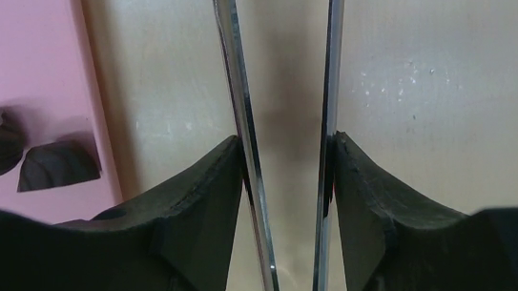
**Pushed sideways the short way to the frame's border, which border does the pink tray at pixel (44, 67) hit, right or left?**
Left.

**Suppose a toy car drives from the pink tray at pixel (44, 67) straight to the photo's left side. Does it have to cross the middle of the photo?**
No.

